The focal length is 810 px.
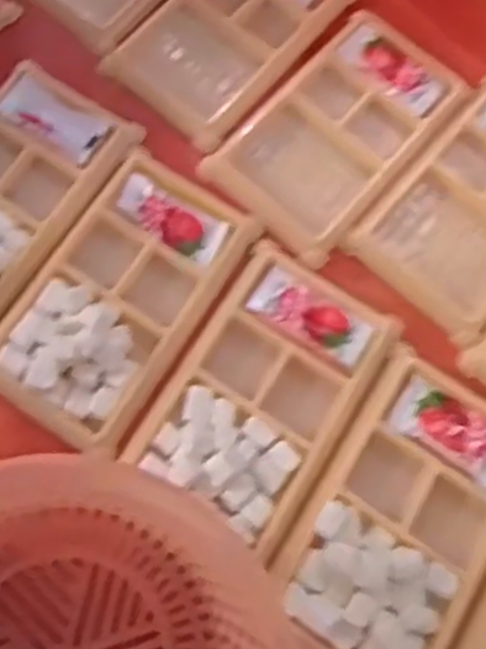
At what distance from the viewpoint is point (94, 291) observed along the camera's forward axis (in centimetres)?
38.4

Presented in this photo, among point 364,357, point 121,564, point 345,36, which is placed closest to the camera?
point 121,564

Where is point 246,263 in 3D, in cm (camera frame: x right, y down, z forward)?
(0.1, -3.1, 40.3)

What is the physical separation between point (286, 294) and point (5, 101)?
0.577 ft

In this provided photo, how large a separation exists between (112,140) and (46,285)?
0.083 metres

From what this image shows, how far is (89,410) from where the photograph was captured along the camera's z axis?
0.374 m

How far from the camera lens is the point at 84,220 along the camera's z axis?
39.7cm

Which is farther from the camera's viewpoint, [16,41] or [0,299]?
[16,41]

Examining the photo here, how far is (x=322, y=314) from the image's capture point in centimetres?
39.2

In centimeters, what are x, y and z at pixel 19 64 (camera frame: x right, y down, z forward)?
(-12.1, -13.9, 41.4)

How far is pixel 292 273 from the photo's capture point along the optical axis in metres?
0.400

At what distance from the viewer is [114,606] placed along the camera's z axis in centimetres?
34.9

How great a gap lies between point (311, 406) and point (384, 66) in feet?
0.608

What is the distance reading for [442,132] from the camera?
0.424m

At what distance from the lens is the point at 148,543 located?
348mm

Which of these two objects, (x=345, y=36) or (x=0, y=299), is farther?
(x=345, y=36)

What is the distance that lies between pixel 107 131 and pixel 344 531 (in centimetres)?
22.0

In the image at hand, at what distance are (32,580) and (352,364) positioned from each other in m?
0.165

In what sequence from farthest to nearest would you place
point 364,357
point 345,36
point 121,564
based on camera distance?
point 345,36 > point 364,357 > point 121,564

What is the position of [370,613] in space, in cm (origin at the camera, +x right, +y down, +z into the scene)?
(5.1, 11.4, 35.8)

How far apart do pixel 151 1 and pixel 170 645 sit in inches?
12.37

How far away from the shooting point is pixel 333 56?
1.414 feet

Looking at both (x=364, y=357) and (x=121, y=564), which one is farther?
(x=364, y=357)
